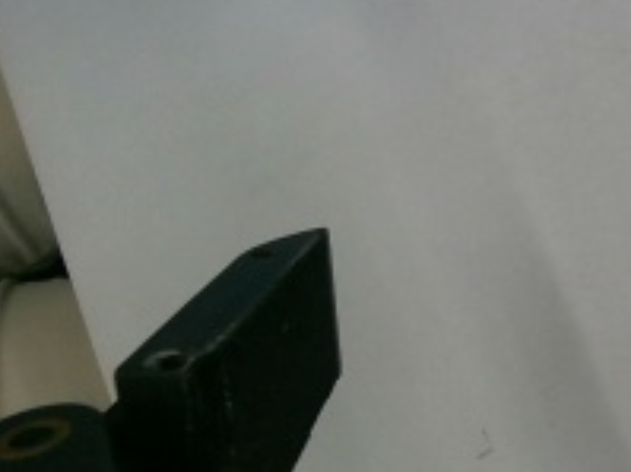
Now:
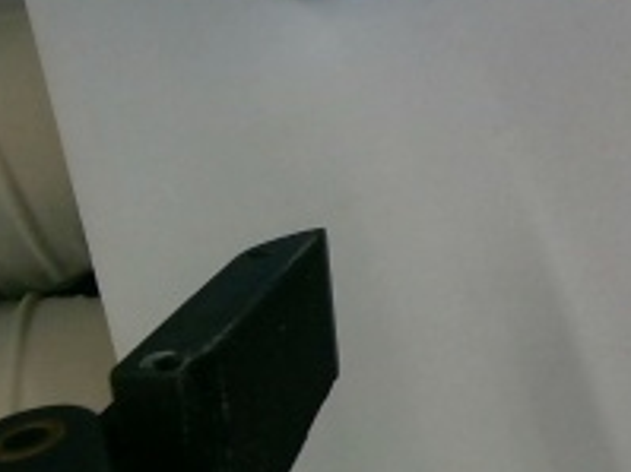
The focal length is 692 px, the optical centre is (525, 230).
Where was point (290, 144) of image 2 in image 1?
[244, 105]
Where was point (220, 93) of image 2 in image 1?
[172, 58]
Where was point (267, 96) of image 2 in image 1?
[220, 59]
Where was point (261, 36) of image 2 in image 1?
[210, 0]
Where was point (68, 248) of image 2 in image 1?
[36, 223]
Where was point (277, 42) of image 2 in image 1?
[226, 5]
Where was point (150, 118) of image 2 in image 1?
[104, 87]
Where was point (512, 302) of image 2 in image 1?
[469, 248]
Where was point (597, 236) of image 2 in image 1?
[550, 179]
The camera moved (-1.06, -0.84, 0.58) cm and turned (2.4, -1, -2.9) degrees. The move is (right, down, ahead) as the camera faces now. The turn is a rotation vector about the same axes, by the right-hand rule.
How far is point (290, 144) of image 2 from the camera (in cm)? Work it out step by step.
In image 1: (244, 105)
Lens distortion: small
With the camera's turn undone = (244, 105) rotated by (-2.4, 1, 2.9) degrees = (266, 122)
Parallax in x = 266 - 290 = -24 px
Pixels from centre = 266 - 525 = -259 px
Depth = (focal length · move right - pixels from centre · move ahead) / parallax = (692 · (-1.06) - (-259) · 0.58) / (-24) = (-733.52 - (-150.22)) / (-24) = -583.3 / (-24) = 24.3 cm
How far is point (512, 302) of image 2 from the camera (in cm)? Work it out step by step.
In image 1: (469, 248)
Lens distortion: small
With the camera's turn undone = (469, 248) rotated by (-2.4, 1, 2.9) degrees = (479, 274)
Parallax in x = 479 - 512 = -33 px
Pixels from centre = 479 - 525 = -46 px
Depth = (focal length · move right - pixels from centre · move ahead) / parallax = (692 · (-1.06) - (-46) · 0.58) / (-33) = (-733.52 - (-26.68)) / (-33) = -706.84 / (-33) = 21.4 cm
